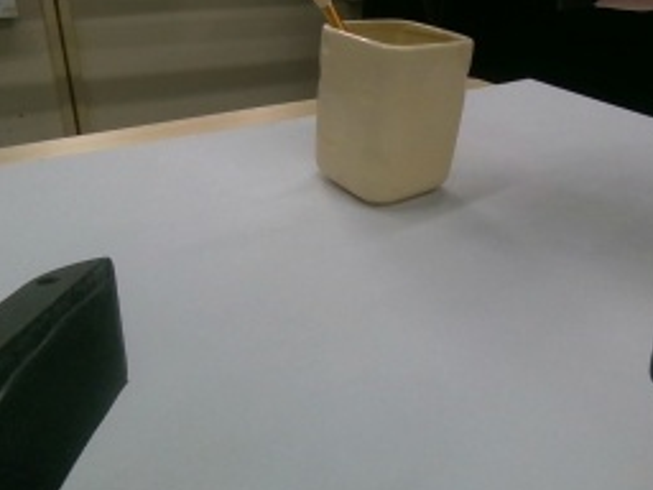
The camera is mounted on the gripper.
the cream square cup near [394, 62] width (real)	98 mm
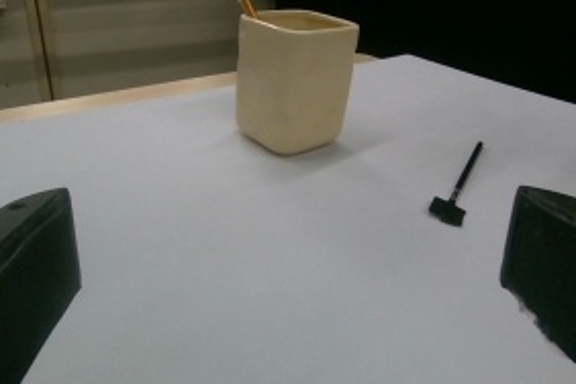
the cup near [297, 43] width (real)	98 mm
